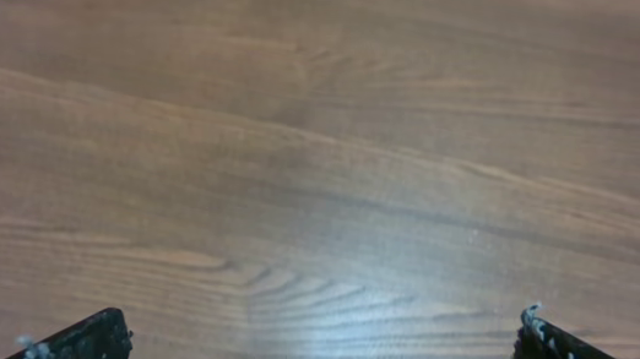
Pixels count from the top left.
[request] Compute the depth of point 300,355 in camera coordinates. I need it in m. Round it. Reply in plain English.
[reply] Measured from the camera, point 300,355 is 0.35 m away.
[request] Guess how far point 211,184 is from the lens. I need it in m. Round it. Reply in plain English.
[reply] The distance between the camera and point 211,184 comes out to 0.42 m.
[request] Which is nearer in depth, point 220,355 or point 422,108? Reply in plain English.
[reply] Comparing how far point 220,355 and point 422,108 are from the camera, the nearer is point 220,355.
[request] Any idea how far point 52,28 is from point 220,355? I need it in m. Round it. Reply in plain English.
[reply] From point 52,28 to point 220,355 it is 0.44 m.
[request] What's the distance from my viewpoint to point 52,28? I need it in m. Round it. Reply in plain English.
[reply] The depth at point 52,28 is 0.49 m.
